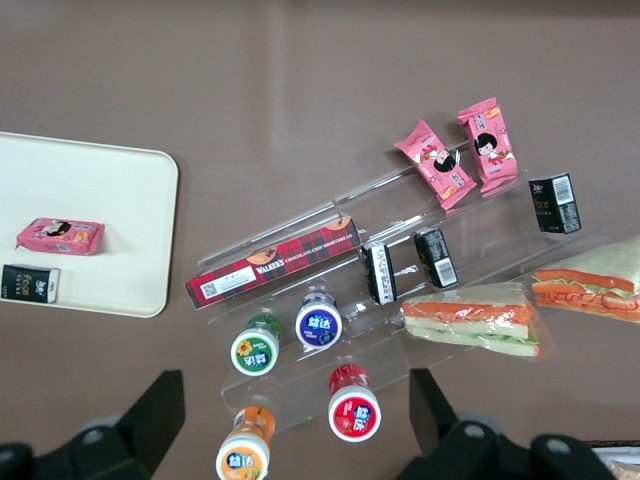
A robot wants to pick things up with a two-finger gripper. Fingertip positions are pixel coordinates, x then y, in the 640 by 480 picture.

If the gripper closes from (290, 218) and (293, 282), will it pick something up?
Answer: No

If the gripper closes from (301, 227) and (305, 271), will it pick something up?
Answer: Yes

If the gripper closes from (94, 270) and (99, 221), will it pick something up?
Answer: No

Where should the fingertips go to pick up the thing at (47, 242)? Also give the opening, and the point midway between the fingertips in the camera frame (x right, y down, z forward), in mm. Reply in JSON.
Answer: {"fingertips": [[64, 259], [65, 213]], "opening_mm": 71, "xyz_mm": [-402, -6, 591]}

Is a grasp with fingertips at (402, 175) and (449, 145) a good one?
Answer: Yes

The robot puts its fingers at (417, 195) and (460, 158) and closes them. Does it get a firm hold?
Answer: Yes

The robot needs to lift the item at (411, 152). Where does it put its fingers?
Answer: [[413, 191], [453, 147]]

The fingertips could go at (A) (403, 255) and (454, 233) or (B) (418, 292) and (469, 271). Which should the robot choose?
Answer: A

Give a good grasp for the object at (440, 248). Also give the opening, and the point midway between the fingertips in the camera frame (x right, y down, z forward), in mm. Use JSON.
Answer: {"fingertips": [[410, 261], [451, 243]], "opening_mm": 58, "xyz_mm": [140, 15, 503]}

